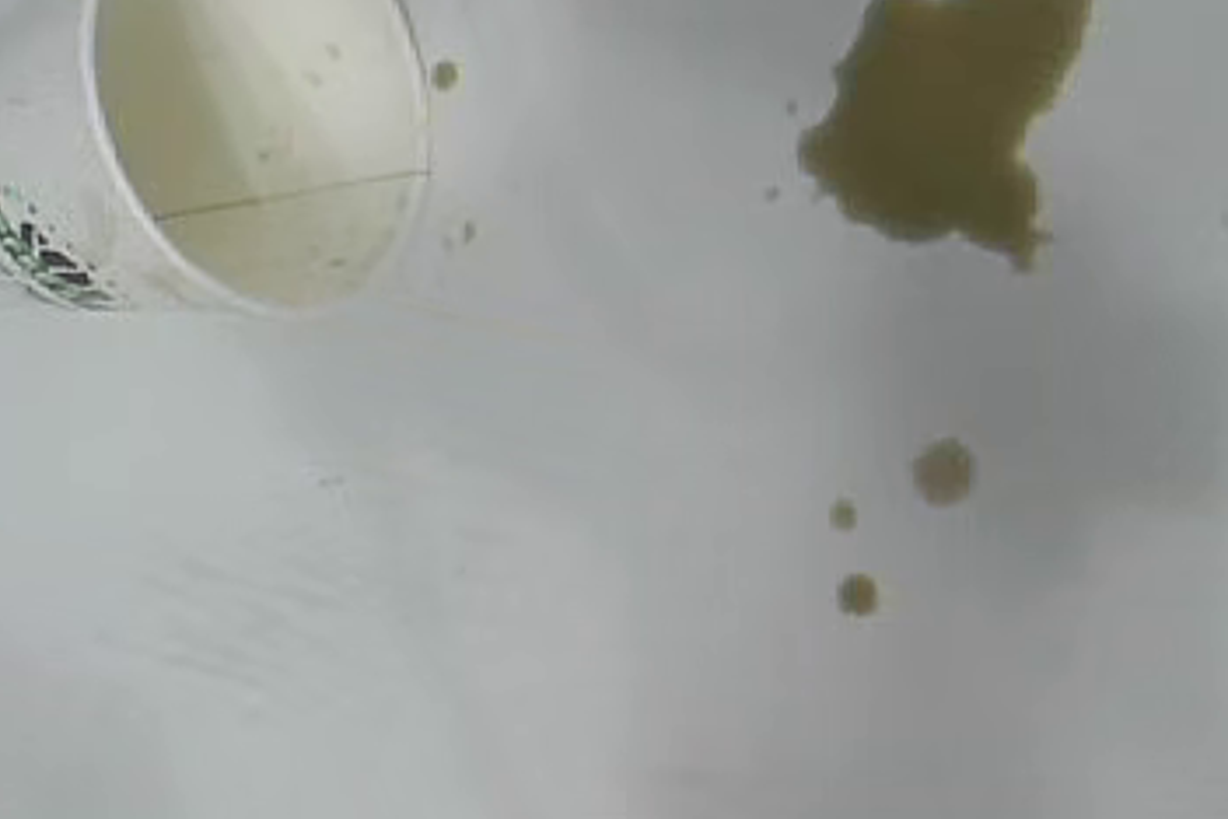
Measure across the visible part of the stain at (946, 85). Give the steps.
Real size ≈ 3.8 cm
Endpoints: (840, 61), (1051, 110)
Size in pixels = √((1051 − 840)² + (110 − 61)²) = 217 px
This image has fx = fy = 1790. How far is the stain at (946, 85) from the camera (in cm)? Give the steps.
Distance = focal length × real size / size in pixels = 1790 × 3.8 / 217 = 31.3 cm
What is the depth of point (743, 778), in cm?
34.7
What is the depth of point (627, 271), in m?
0.351
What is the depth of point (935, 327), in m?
0.312
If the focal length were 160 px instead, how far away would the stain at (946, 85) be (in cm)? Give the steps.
Distance = focal length × real size / size in pixels = 160 × 3.8 / 217 = 2.8 cm
